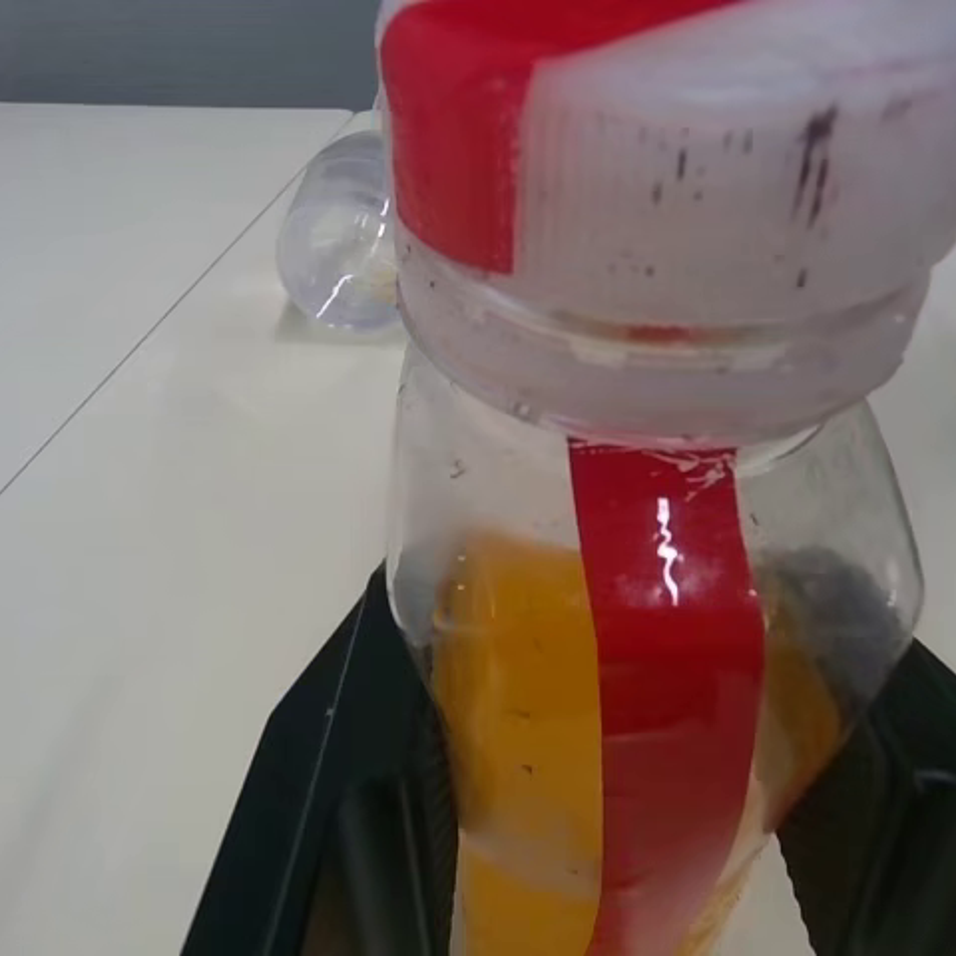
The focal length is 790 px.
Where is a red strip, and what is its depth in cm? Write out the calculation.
Pixel: (678, 775)
Opposite edges: (601, 699), (760, 693)
Size in the image = √((760 − 601)² + (699 − 693)²) = 159 px
Real size ≈ 1.2 cm
Depth = focal length × real size / size in the image = 790 × 1.2 / 159 = 6.0 cm
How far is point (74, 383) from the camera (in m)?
0.306
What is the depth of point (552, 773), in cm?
6.3
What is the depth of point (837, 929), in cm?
6.7
